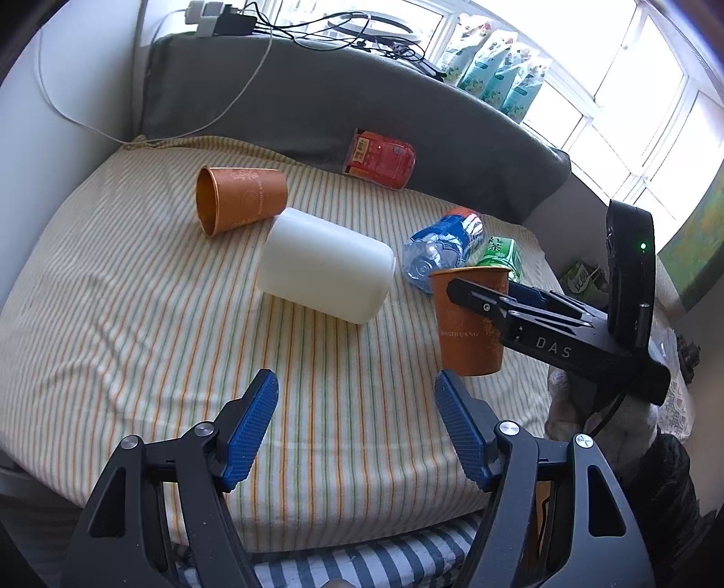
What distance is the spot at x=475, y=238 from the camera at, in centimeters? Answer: About 30.8 cm.
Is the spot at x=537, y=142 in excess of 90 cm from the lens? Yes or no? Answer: No.
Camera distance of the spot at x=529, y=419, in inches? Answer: About 9.1 in.
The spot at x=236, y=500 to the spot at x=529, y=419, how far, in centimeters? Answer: About 27.5 cm.
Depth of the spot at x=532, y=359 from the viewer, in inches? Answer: About 11.4 in.
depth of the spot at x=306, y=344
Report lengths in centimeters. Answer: About 21.8 cm.
